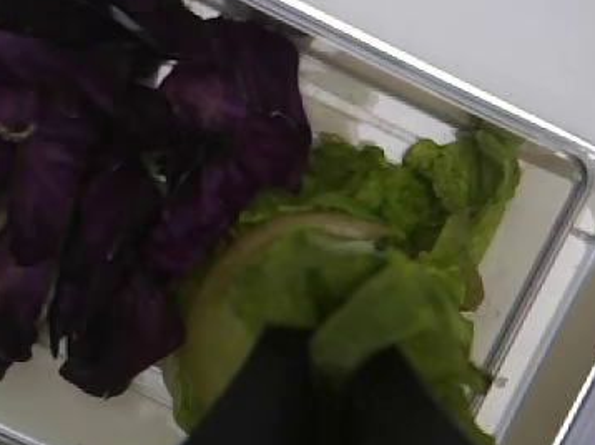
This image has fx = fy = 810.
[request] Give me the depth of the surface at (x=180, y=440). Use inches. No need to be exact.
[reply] about 11 in
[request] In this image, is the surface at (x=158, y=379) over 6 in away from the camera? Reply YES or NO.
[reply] YES
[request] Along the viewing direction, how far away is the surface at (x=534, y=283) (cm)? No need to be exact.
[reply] about 26 cm
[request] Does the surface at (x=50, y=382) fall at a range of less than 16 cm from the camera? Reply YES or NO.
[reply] NO
